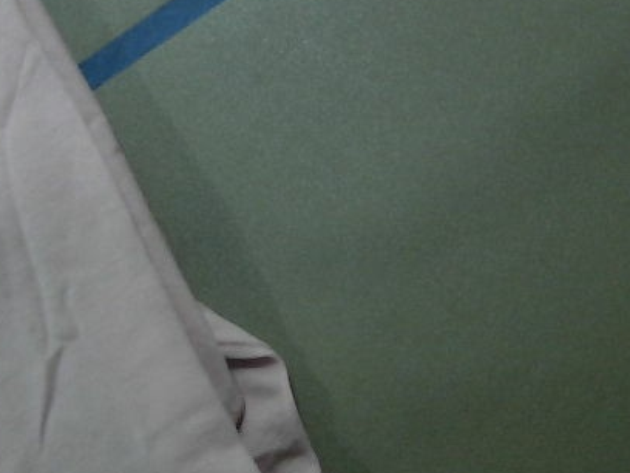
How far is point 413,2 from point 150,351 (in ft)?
0.38

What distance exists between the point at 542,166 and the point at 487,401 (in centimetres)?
6.0

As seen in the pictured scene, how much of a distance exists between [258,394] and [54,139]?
0.09m

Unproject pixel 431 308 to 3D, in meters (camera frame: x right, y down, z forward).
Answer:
(0.029, 0.018, 0.180)

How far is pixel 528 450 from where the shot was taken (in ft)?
0.56

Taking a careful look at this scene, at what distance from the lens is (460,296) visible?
0.18 metres

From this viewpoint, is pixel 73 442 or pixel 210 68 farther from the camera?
pixel 210 68

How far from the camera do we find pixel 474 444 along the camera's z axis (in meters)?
0.17

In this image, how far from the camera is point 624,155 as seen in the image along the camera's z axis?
0.18 metres

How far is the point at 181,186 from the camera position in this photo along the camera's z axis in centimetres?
19.3

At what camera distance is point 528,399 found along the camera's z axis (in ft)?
0.57

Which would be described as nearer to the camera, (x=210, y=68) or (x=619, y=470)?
(x=619, y=470)

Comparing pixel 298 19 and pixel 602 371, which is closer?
pixel 602 371

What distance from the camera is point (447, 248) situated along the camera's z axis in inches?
7.19

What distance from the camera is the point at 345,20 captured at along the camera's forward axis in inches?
7.83

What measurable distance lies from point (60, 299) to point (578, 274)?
0.428 feet

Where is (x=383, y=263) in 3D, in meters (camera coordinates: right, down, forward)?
(0.017, 0.007, 0.183)

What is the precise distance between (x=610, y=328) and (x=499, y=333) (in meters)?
0.03

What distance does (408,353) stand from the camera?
0.18 metres

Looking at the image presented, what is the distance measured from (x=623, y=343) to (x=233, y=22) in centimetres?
13.1

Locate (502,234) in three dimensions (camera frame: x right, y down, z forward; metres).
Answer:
(0.046, -0.001, 0.182)
